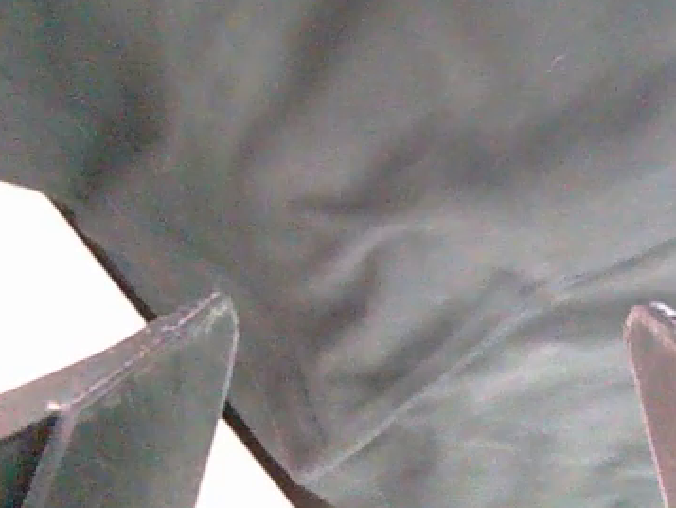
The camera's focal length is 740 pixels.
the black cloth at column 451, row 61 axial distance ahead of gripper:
77 mm.
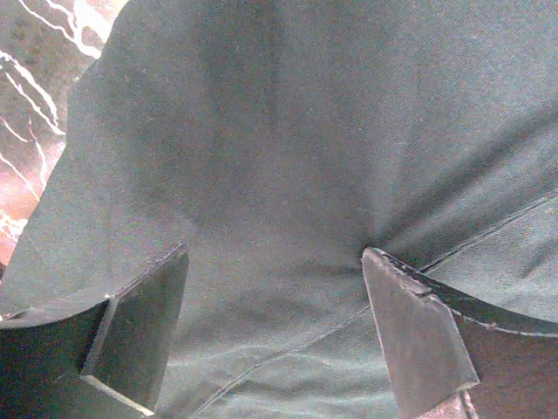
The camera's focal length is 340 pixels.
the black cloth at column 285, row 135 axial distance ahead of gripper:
23 mm.
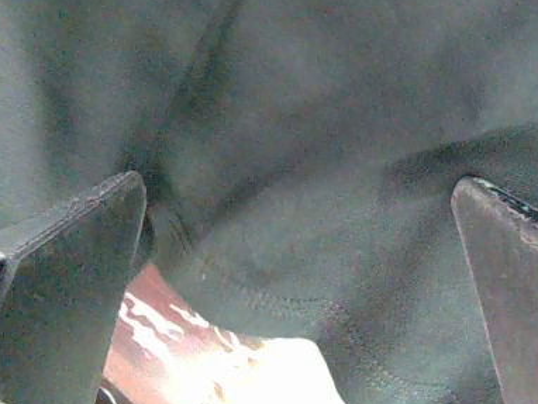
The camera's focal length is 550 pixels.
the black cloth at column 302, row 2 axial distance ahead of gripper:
29 mm.
